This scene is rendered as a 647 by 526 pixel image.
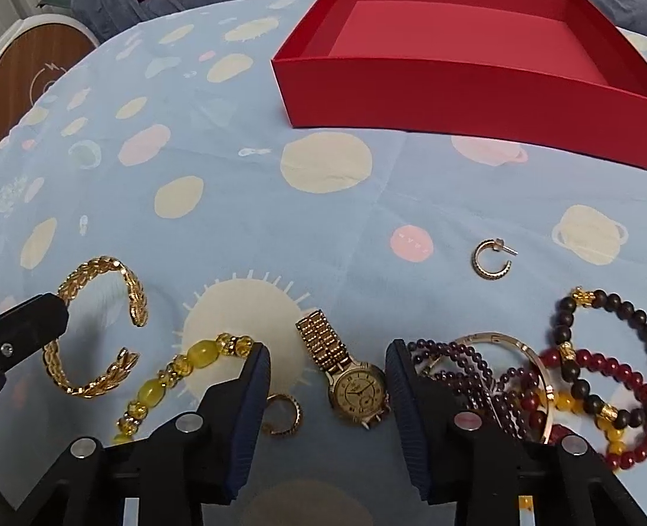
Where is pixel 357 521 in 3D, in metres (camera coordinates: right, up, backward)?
(0.011, -0.090, -0.104)

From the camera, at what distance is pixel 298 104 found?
0.20 meters

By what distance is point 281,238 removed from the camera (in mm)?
173

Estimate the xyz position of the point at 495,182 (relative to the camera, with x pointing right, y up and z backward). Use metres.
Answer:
(0.087, 0.041, -0.168)

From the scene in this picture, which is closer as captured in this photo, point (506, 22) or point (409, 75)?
point (409, 75)

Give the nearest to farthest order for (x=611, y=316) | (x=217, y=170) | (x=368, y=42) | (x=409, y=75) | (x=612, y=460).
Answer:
(x=612, y=460) → (x=611, y=316) → (x=409, y=75) → (x=217, y=170) → (x=368, y=42)

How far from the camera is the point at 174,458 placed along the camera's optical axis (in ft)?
0.21

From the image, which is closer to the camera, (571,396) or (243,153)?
(571,396)

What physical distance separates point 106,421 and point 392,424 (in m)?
0.13

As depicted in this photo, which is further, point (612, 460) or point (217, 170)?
point (217, 170)

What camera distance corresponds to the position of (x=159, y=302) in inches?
6.54

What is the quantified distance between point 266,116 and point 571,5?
33.1 cm

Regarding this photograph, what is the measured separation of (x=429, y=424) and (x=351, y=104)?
16.9 cm

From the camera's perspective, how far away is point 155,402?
0.14 meters

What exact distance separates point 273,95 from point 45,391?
241 mm

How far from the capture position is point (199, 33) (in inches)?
14.13

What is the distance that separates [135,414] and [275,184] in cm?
13.4

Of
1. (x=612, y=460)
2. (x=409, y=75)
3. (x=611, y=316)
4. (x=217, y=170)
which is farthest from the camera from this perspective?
(x=217, y=170)

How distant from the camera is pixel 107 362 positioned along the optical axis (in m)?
0.15

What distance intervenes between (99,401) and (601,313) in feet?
0.77

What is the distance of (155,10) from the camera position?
79.4 centimetres

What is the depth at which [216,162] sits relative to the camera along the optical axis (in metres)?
0.21

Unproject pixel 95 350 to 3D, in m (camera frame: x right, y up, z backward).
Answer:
(-0.118, -0.045, -0.158)
